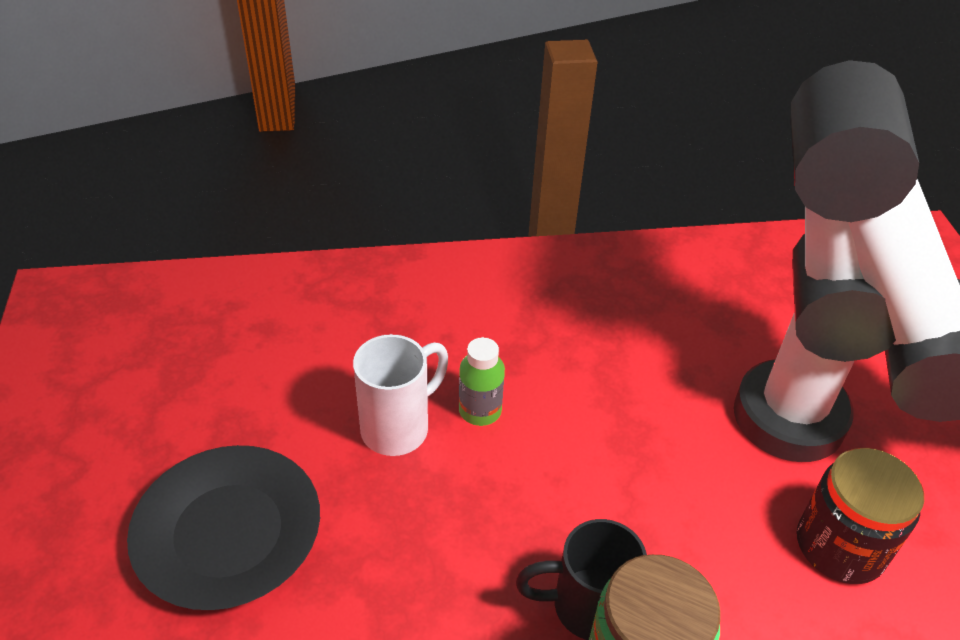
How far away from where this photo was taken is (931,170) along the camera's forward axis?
2.819 metres

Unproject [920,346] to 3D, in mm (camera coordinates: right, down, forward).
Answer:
(367, 22, 764)

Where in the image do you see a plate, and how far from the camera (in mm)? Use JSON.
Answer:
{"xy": [223, 527], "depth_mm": 842}

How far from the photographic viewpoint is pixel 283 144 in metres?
2.817

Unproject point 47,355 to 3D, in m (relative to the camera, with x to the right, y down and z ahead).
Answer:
(-0.465, 0.038, 0.986)

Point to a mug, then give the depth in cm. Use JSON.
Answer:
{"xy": [396, 407], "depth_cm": 85.4}

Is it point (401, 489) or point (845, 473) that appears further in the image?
point (401, 489)

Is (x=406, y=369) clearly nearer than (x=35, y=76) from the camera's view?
Yes

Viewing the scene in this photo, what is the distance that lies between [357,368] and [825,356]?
0.426 meters

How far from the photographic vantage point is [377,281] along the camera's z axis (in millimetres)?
1081

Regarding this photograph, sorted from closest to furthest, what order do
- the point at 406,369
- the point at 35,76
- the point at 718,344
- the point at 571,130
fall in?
the point at 406,369 < the point at 718,344 < the point at 571,130 < the point at 35,76

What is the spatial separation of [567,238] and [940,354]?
49.5 cm

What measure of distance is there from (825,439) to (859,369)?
0.150 meters

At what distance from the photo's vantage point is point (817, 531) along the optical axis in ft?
2.648

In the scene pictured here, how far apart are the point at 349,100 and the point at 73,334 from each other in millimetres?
2119

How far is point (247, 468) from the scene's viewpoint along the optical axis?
2.887 ft

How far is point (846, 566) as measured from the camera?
802 mm

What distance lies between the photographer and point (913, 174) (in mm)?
673

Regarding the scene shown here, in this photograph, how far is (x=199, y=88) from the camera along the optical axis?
2930mm
